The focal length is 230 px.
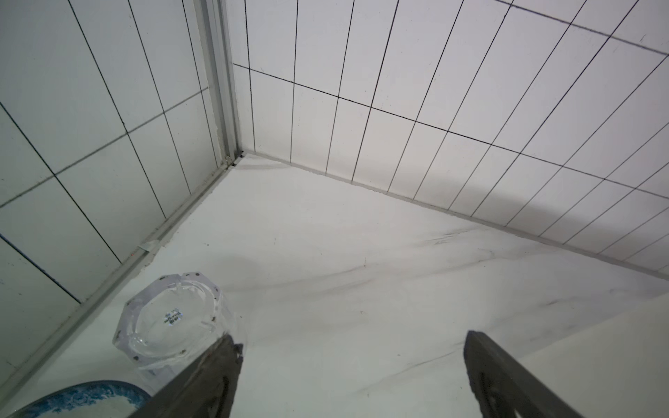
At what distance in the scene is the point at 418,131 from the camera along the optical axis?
1.330 ft

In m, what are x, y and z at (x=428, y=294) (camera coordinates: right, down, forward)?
(0.115, 0.110, 0.324)

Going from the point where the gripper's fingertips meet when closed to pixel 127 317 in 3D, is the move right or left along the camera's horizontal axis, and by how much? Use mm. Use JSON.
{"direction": "left", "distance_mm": 149}

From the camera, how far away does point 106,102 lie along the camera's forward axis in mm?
247

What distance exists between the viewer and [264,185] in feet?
1.340

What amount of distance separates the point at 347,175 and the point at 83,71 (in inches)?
14.39

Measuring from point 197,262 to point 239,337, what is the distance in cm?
10.8

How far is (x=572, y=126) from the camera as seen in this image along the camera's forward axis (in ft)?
1.169

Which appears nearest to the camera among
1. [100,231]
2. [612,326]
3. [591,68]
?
[100,231]

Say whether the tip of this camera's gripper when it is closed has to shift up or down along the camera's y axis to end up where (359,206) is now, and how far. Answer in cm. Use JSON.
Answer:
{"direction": "up", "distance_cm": 5.6}

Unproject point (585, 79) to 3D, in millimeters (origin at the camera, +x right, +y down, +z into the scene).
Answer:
(327, -166, 319)

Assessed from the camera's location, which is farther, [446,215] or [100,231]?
[446,215]

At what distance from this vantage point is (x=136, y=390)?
0.161 meters

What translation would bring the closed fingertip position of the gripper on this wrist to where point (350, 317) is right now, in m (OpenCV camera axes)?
(0.006, 0.071, 0.186)

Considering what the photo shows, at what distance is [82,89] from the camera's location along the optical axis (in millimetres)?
224

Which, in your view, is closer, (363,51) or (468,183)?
(363,51)

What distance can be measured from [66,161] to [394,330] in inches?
14.90

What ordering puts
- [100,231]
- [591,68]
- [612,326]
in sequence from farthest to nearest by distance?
[612,326], [591,68], [100,231]

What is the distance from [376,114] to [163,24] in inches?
11.97

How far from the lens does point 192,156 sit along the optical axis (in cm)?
38.6

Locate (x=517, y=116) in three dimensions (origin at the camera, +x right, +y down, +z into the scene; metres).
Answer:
(0.266, -0.135, 0.362)

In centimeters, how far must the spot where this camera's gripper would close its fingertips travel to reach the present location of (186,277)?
15.5

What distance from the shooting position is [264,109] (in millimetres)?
426

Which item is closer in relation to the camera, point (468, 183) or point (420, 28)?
point (420, 28)

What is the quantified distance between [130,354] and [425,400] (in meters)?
0.256

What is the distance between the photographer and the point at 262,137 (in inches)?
18.04

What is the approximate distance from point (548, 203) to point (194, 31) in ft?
2.122
